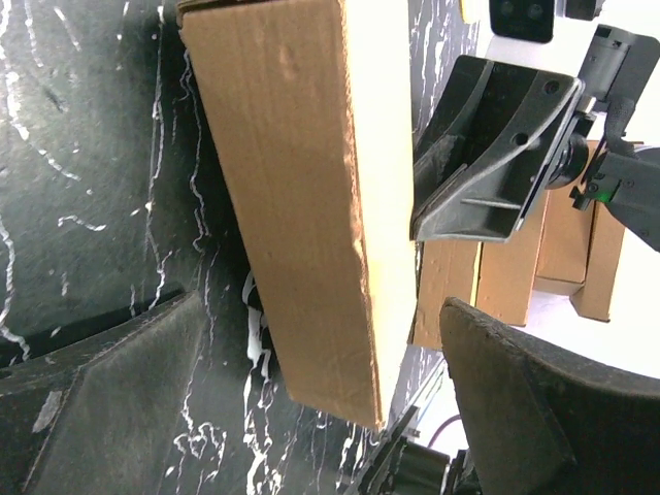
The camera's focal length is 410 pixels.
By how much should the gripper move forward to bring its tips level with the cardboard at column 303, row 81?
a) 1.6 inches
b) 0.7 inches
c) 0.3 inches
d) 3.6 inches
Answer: b
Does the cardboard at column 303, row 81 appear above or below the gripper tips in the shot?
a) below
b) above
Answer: b
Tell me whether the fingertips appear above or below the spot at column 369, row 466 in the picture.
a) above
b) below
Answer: a
